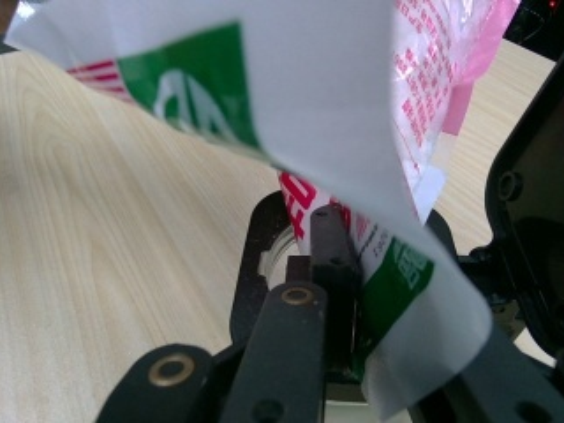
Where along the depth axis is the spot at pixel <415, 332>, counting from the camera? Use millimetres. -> 62
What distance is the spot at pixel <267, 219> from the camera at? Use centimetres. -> 13.3
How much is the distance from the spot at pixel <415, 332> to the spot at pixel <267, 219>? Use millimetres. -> 78
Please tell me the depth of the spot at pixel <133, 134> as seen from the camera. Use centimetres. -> 30.8
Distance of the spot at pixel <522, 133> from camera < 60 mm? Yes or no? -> No.
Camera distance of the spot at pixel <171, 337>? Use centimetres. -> 19.5
